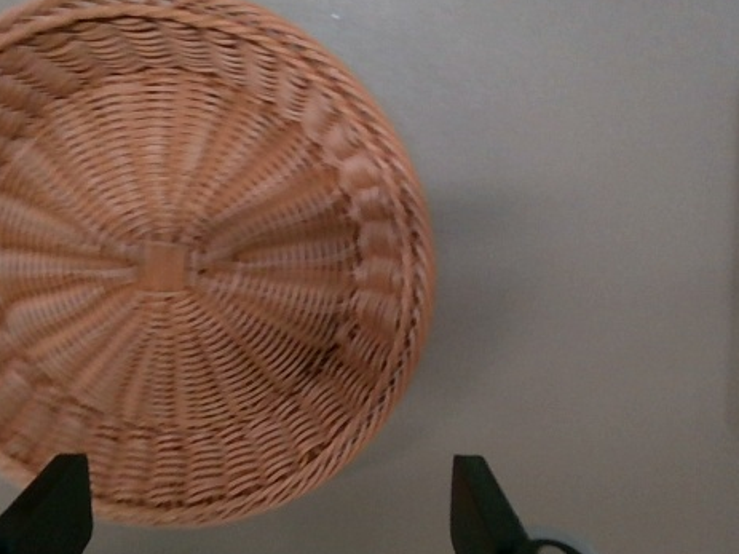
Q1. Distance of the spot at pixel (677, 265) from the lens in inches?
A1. 15.6 inches

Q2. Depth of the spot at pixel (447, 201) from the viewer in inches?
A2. 14.7 inches

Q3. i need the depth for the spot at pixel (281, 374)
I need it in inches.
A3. 14.7 inches

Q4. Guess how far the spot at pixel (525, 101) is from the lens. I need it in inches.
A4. 14.3 inches

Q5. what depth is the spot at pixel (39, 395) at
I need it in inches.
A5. 14.1 inches

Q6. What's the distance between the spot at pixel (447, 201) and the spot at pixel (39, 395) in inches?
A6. 10.7 inches

